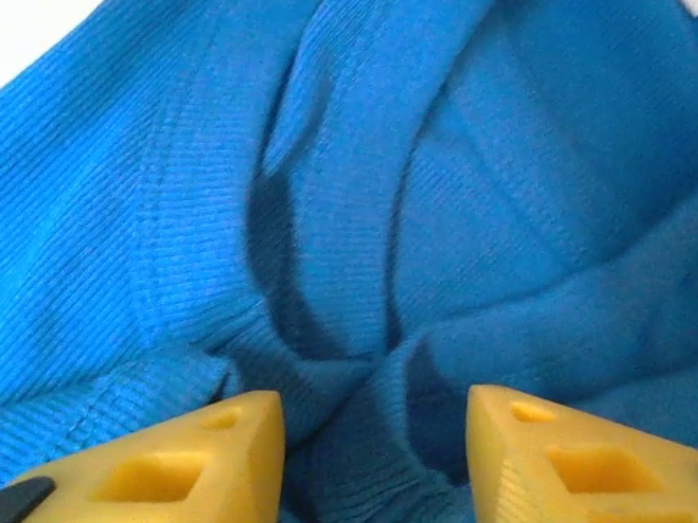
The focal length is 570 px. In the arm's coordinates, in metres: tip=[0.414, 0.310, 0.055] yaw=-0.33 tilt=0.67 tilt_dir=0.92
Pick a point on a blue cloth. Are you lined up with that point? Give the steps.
Blue cloth: pixel (401, 141)
Going straight down, the gripper lands at: (349, 400)
Gap right in the image ≈ 0.015 m
Gap up in the image ≈ 0.056 m
Image right, in the arm's axes = (cos(yaw), sin(yaw)) = (cos(-0.33), sin(-0.33)) = (0.946, -0.324)
Image up, in the arm's axes = (-sin(yaw), cos(yaw)) = (0.324, 0.946)
Move = gap right * image right + gap up * image up = 0.015 * (0.946, -0.324) + 0.056 * (0.324, 0.946) = (0.032, 0.048) m
Target = tip + move = (0.414, 0.310) + (0.032, 0.048) = (0.446, 0.358) m
Length of the move = sqrt(0.032^2 + 0.048^2) = 0.058 m
Lined up (within 0.02 m)? 0.058 >= 0.02, so no
